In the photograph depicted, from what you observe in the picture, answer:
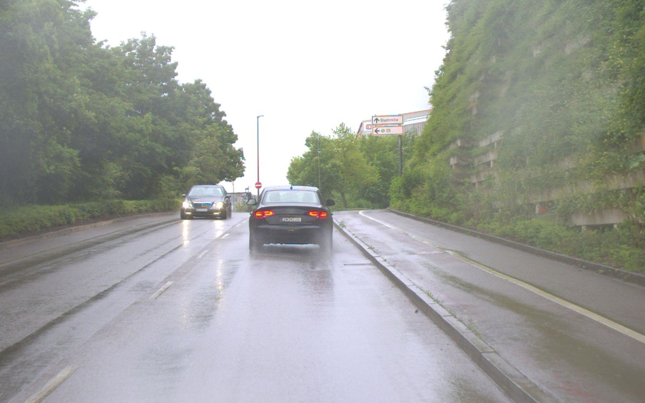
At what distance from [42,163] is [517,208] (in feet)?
49.0

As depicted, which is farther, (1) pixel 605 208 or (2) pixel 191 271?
(1) pixel 605 208

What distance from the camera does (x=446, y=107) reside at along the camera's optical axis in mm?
57238

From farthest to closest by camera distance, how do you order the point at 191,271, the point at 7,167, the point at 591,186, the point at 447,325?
the point at 7,167, the point at 591,186, the point at 191,271, the point at 447,325

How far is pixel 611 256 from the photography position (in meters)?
19.4

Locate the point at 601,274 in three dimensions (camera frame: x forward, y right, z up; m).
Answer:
(18.40, 3.89, -1.01)

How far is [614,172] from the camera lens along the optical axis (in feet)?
72.8

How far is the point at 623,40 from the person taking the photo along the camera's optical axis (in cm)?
2439

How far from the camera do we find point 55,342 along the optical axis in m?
12.0

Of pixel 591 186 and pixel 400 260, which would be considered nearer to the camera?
pixel 400 260

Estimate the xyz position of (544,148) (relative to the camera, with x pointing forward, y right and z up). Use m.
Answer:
(30.49, 5.12, 1.21)

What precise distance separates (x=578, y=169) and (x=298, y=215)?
557cm

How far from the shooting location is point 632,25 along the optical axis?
75.3 ft

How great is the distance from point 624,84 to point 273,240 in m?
7.55

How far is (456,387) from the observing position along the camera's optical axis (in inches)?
382

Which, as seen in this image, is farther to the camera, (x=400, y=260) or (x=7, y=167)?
(x=7, y=167)

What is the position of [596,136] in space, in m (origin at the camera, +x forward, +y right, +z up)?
(22.29, 4.62, 1.09)

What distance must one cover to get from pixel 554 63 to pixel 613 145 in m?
11.2

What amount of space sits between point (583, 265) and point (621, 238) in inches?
52.1

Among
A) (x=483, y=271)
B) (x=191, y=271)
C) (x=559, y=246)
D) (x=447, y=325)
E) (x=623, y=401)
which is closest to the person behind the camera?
(x=623, y=401)

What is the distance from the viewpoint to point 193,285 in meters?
18.7

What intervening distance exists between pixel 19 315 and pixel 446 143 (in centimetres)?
3715

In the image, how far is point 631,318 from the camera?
1267 cm
